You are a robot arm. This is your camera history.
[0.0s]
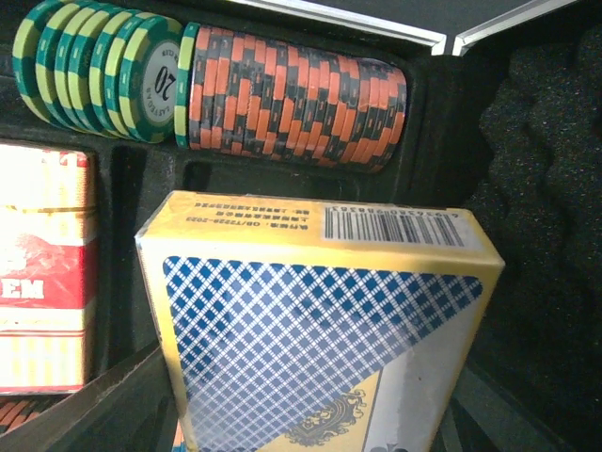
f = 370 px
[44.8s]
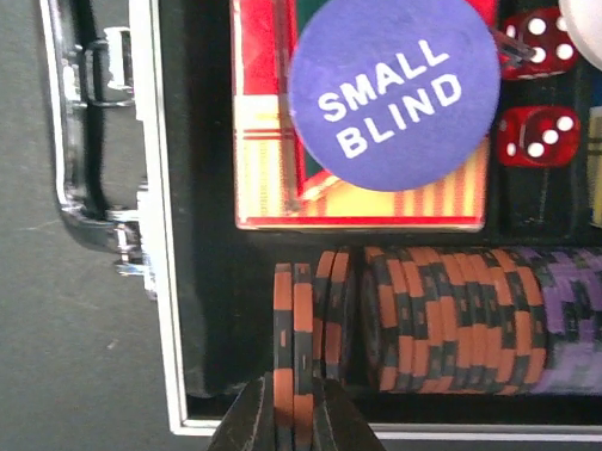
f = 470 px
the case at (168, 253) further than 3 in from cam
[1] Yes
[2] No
[1] Yes

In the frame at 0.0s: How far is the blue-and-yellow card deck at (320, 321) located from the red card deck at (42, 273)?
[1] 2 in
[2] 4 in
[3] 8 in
[2] 4 in

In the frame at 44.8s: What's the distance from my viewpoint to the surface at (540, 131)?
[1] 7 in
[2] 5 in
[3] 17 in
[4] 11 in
[2] 5 in

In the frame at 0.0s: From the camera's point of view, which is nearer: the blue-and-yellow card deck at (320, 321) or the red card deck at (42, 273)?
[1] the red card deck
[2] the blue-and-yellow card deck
[2] the blue-and-yellow card deck

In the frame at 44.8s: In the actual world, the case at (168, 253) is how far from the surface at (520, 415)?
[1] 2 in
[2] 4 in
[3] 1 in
[2] 4 in

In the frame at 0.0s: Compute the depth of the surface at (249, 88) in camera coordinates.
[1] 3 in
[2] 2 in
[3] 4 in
[3] 4 in

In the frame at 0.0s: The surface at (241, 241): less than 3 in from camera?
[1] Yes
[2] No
[1] Yes

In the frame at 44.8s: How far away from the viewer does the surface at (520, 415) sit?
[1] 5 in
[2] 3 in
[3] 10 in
[1] 5 in

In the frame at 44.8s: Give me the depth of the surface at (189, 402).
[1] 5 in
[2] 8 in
[1] 5 in

